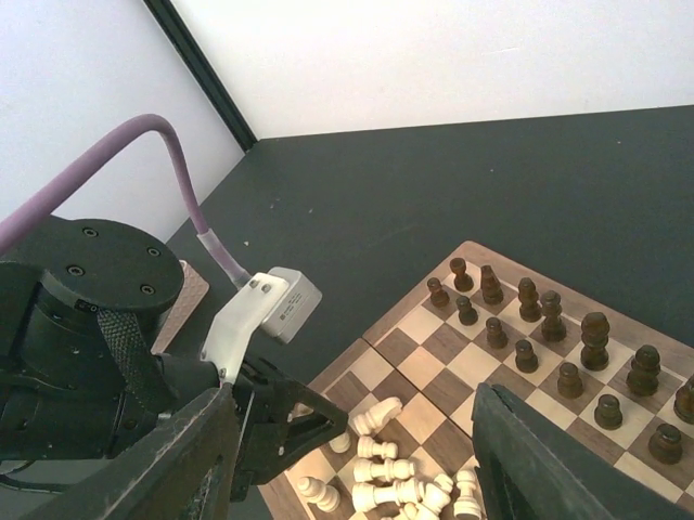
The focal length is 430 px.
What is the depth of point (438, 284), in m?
0.364
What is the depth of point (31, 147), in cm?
63.0
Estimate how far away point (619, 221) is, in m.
0.388
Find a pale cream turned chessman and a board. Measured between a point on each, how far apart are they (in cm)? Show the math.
Pale cream turned chessman: at (370, 449), depth ≈ 30.4 cm
Board: at (418, 356), depth ≈ 35.2 cm
Difference in the image plane ≈ 7.0 cm
Depth difference = 35.2 − 30.4 = 4.8 cm
Total distance = √(difference in the image plane² + depth difference²) = √(7.0² + 4.8²) = 8.5 cm
